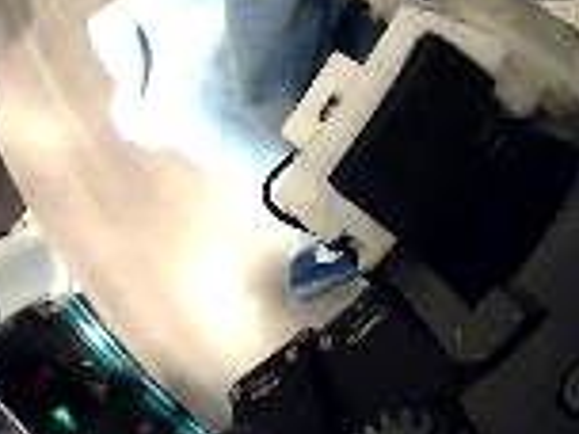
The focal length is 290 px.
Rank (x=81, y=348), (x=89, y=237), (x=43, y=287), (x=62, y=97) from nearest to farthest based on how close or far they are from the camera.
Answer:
1. (x=62, y=97)
2. (x=89, y=237)
3. (x=43, y=287)
4. (x=81, y=348)

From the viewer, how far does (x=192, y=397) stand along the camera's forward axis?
250 mm

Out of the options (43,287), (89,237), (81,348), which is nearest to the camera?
(89,237)

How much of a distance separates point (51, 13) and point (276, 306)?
304mm

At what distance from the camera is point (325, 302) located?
0.683 feet

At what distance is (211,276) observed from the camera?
0.21m

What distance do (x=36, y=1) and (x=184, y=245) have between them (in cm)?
25.9

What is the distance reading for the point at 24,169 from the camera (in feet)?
0.62

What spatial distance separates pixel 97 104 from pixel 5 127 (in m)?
0.13

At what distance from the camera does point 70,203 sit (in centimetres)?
19.6

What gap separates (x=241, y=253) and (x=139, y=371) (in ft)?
1.04

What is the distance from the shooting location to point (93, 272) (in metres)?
0.21

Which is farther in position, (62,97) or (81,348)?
(81,348)

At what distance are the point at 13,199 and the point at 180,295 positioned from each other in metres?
1.61

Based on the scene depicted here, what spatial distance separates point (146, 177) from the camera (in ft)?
0.61

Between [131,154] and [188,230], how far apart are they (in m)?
0.07

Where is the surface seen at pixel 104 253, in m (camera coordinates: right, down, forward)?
(-0.150, 0.036, 0.208)

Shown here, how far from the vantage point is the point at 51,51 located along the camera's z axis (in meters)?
0.15

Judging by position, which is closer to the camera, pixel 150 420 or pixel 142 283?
pixel 142 283

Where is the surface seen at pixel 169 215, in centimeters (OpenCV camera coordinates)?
(-8.4, 0.0, 19.4)

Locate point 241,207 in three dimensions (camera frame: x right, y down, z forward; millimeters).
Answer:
(-31, -6, 189)

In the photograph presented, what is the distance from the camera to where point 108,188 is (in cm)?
19.0

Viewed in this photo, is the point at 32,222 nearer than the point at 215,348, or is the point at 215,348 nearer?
the point at 215,348
